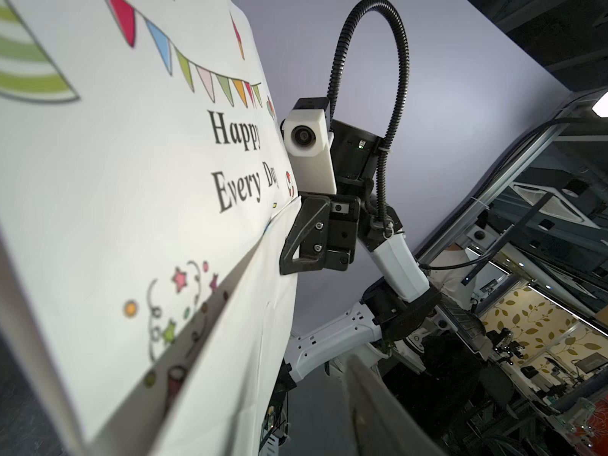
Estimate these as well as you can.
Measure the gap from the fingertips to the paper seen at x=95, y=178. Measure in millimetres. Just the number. 82
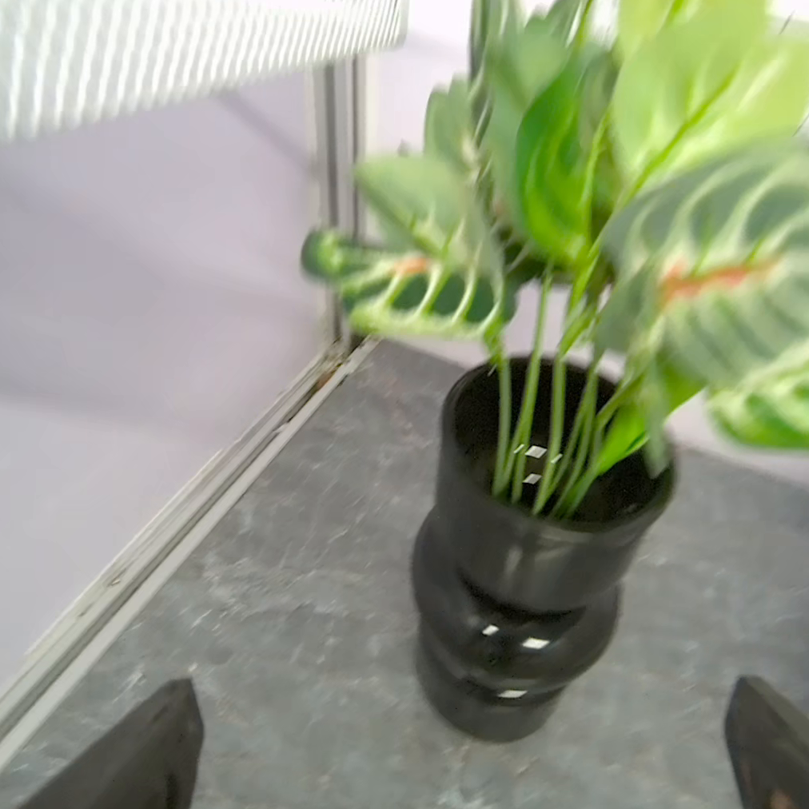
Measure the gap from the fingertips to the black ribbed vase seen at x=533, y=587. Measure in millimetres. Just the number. 121
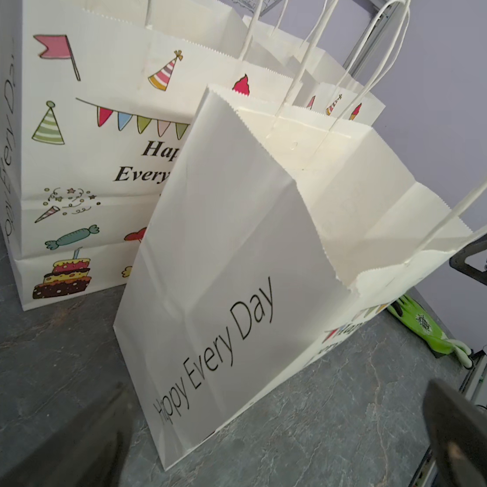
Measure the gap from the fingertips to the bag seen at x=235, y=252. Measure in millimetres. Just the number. 84
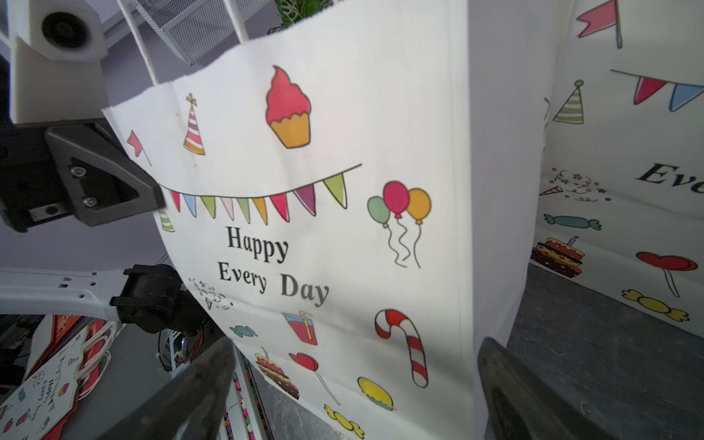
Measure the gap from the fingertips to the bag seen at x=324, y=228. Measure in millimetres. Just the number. 47
